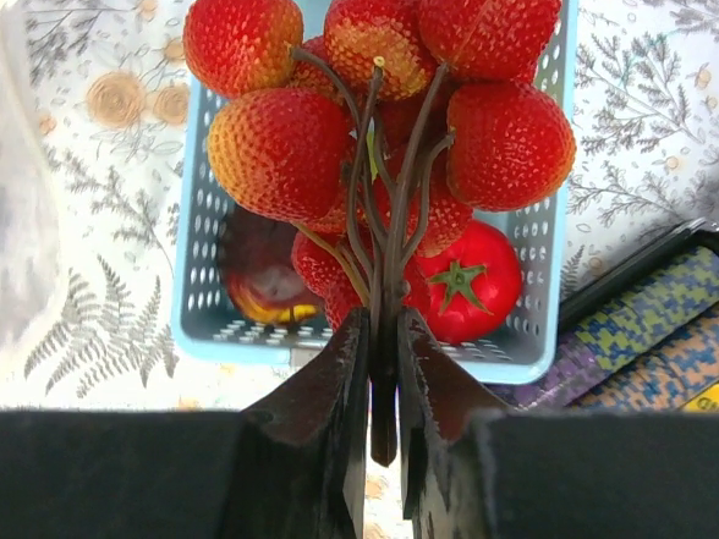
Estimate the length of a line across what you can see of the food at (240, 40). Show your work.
True span ≈ 3.6 cm
Edge pixels: (184, 40), (301, 40)
Apparent span = 301 − 184 = 117 px
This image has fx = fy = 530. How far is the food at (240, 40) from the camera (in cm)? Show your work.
Distance from the camera = focal length × true span ÷ apparent span = 530 × 3.6 ÷ 117 = 16.3 cm
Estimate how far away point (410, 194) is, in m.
0.148
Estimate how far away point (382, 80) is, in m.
0.152
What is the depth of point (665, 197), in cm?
38.5
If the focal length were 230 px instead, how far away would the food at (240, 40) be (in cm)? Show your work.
Distance from the camera = focal length × true span ÷ apparent span = 230 × 3.6 ÷ 117 = 7.1 cm
